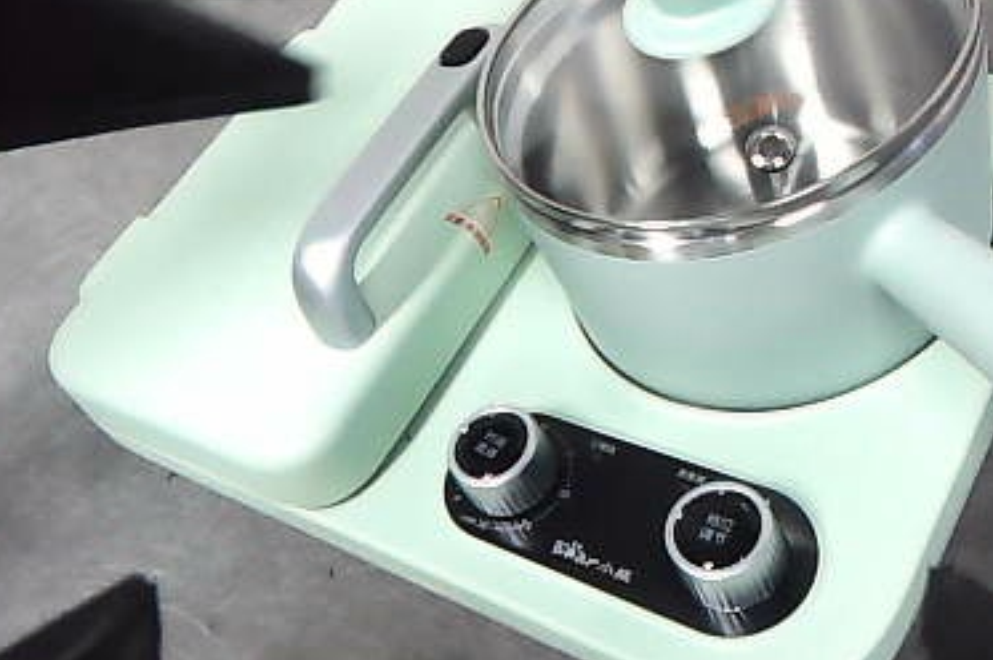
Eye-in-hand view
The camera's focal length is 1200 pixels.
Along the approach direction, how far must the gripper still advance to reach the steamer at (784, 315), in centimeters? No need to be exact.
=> 22 cm
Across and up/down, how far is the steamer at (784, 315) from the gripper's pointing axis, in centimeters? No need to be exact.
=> right 7 cm, down 5 cm
